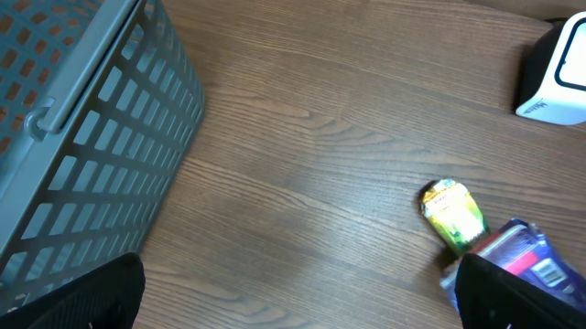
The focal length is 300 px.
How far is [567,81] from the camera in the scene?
0.377 meters

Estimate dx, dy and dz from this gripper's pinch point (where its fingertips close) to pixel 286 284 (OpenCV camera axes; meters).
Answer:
(-0.010, 0.134, 0.321)

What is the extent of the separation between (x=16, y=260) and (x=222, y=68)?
353mm

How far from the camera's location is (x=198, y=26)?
48.6 centimetres

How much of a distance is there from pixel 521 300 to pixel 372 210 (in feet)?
1.210

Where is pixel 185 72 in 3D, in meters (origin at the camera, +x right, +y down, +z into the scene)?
(-0.121, -0.103, 0.329)

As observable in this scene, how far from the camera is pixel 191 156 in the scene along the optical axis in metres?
0.451

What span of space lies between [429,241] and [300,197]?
0.630 feet

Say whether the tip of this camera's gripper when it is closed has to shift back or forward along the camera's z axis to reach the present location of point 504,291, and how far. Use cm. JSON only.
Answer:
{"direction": "back", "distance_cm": 2.5}

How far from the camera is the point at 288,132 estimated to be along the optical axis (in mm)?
450

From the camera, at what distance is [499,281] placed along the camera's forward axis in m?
0.070

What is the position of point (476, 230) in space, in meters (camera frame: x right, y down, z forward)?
(0.234, 0.084, 0.378)

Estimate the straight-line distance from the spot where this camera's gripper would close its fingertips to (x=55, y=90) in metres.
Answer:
0.187

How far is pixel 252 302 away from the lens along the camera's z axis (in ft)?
1.359

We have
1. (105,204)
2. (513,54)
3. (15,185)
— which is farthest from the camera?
(513,54)

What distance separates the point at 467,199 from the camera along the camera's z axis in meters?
0.388

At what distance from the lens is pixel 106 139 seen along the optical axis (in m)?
0.242

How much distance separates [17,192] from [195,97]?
0.229 metres

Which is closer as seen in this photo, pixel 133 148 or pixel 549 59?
pixel 133 148

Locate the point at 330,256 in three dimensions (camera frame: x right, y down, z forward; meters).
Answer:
(0.052, 0.129, 0.419)

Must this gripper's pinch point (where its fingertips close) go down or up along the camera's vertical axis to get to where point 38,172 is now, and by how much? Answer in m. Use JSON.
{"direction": "up", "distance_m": 0.029}

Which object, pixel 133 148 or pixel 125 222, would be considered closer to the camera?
pixel 133 148

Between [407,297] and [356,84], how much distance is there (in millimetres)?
317

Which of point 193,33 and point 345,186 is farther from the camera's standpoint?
point 193,33

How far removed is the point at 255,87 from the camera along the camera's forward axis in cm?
46.4

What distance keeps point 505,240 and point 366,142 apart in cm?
20.9

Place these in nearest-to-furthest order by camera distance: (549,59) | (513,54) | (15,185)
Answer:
1. (15,185)
2. (549,59)
3. (513,54)
